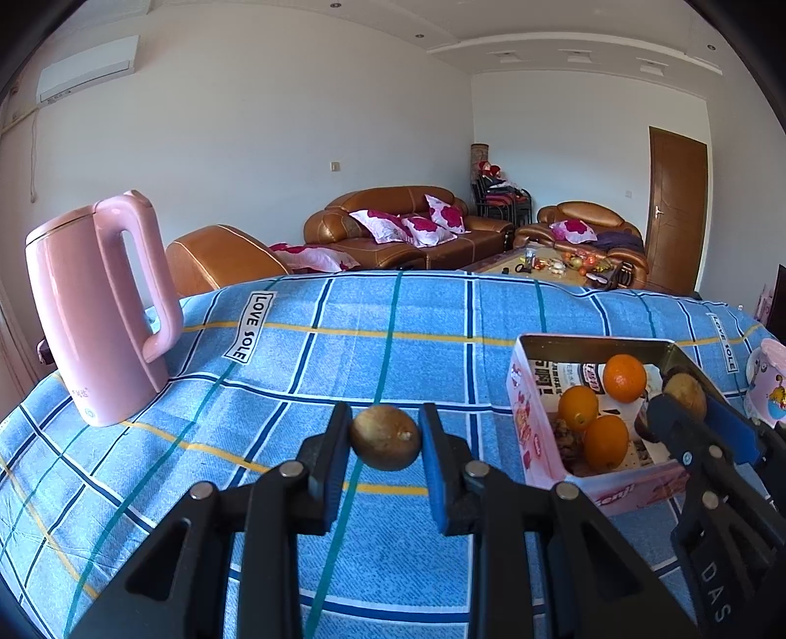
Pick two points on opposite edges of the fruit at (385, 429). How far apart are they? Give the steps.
True span ≈ 2.5 cm
Endpoints: (385, 404), (385, 471)
Span in pixels = 471 − 404 = 67 px
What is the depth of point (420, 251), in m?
2.085
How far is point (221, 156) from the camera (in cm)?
165.9
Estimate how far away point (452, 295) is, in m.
0.308
